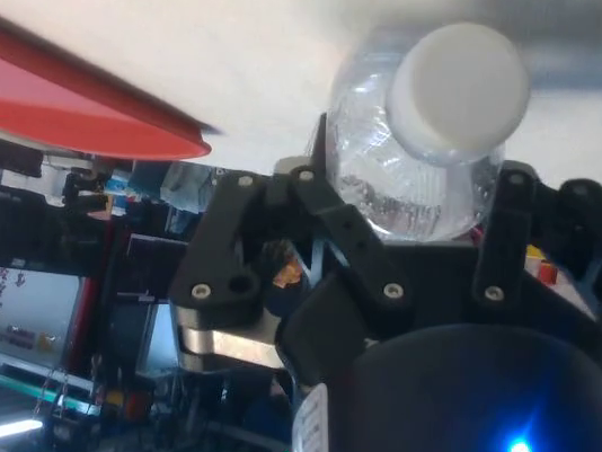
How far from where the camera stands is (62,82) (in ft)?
1.18

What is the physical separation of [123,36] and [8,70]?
18.7 centimetres

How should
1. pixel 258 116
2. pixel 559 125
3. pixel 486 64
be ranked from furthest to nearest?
pixel 258 116 → pixel 559 125 → pixel 486 64

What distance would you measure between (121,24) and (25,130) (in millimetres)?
348

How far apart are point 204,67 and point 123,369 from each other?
13.299 ft

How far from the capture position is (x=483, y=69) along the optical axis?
0.562 feet

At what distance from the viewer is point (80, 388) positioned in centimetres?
418.0

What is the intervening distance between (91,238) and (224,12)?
227.8 cm

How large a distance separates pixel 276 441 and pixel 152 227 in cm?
226.2

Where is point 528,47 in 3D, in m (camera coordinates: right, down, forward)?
(0.069, -0.054, 0.209)

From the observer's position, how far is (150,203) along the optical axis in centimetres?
322.7

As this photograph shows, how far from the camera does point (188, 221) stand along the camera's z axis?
337.3cm

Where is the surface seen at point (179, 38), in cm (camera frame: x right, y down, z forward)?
(-5.0, -7.7, 28.5)

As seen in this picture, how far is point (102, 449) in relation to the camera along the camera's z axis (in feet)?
12.54

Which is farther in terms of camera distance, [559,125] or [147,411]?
[147,411]

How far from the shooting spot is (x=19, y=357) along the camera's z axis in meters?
4.79

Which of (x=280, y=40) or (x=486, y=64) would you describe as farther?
(x=280, y=40)

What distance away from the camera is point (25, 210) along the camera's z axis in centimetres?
263.2

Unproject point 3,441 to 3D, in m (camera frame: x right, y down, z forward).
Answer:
(-1.517, 1.102, 3.561)

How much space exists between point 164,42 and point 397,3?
13.2 cm

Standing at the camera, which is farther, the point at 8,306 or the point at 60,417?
the point at 8,306

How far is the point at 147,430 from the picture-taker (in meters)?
4.20

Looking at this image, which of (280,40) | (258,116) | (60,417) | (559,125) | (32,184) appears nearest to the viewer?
(280,40)
